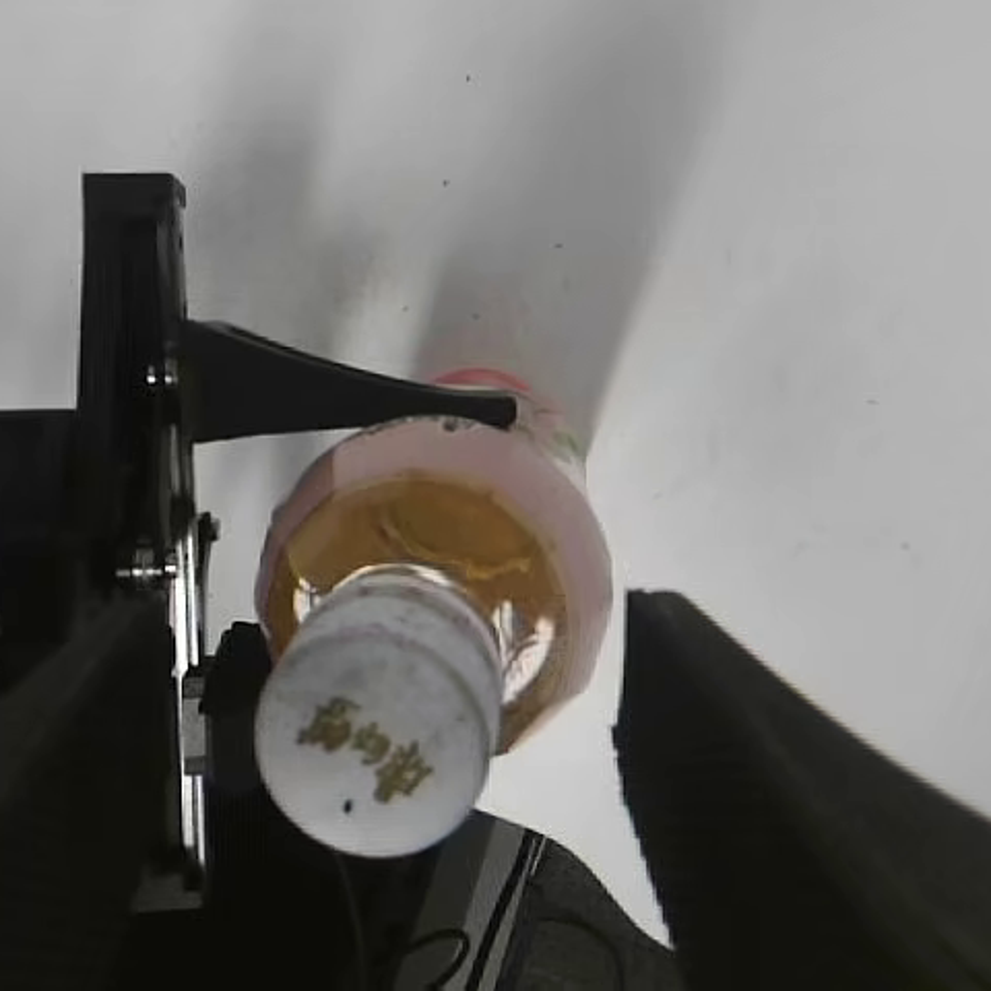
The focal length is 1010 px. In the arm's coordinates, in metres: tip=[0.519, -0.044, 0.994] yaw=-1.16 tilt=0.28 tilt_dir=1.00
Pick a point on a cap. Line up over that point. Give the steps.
Cap: at (376, 711)
Going straight down, the gripper lands at: (396, 670)
Offset right in the picture: about -0.002 m
Offset up in the picture: about -0.002 m
Picture right, in the arm's axes = (cos(yaw), sin(yaw)) = (cos(-1.16), sin(-1.16)) = (0.399, -0.917)
Picture up, in the arm's axes = (-sin(yaw), cos(yaw)) = (0.917, 0.399)
Move = offset right * picture right + offset up * picture up = -0.002 * (0.399, -0.917) + (-0.002) * (0.917, 0.399) = (-0.003, 0.001) m
Target = tip + move = (0.519, -0.044) + (-0.003, 0.001) = (0.516, -0.043) m
Distance to move = sqrt((-0.003)^2 + 0.001^2) = 0.003 m
Lined up to begin with (within 0.02 m)? 0.003 < 0.02, so yes
